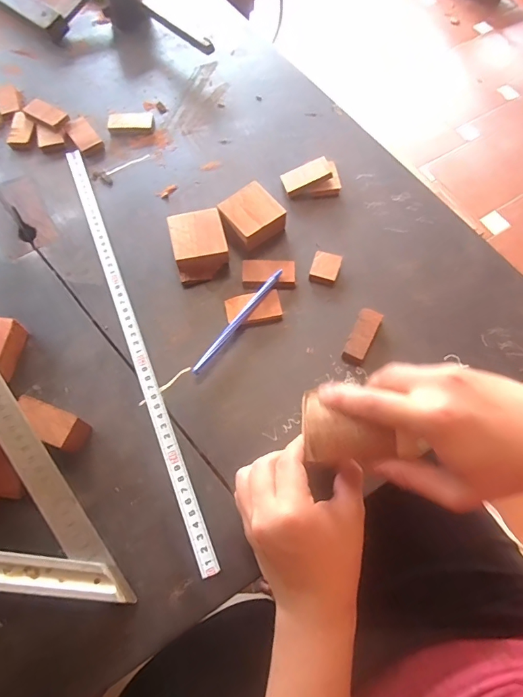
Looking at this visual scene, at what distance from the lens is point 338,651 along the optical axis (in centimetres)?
29.3

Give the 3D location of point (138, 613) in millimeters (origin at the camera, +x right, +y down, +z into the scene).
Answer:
(-95, 204, 334)

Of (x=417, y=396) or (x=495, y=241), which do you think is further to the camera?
(x=495, y=241)

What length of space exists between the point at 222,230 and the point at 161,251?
73 mm

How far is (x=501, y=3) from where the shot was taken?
210.3cm

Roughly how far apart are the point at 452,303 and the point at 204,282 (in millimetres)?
256

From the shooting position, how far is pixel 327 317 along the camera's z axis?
1.439 ft

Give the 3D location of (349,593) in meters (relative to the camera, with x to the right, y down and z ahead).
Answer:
(0.061, 0.171, 0.303)

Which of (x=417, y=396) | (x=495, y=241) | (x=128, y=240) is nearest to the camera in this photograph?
(x=417, y=396)

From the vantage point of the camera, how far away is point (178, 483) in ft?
1.223

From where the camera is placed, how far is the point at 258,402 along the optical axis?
0.403 meters

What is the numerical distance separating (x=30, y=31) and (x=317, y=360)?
0.644m

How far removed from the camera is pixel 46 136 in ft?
1.743

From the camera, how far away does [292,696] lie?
0.288 metres

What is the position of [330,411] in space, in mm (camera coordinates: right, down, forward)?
(49, 45, 308)

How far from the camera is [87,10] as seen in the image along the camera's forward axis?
64.4 centimetres

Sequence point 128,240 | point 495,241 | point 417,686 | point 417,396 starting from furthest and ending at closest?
1. point 495,241
2. point 128,240
3. point 417,686
4. point 417,396

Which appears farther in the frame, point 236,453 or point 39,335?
point 39,335

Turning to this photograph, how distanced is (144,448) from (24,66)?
1.887 ft

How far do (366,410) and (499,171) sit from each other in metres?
1.777

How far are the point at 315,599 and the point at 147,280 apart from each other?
0.330m

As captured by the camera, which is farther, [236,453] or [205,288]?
[205,288]

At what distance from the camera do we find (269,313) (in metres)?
0.431
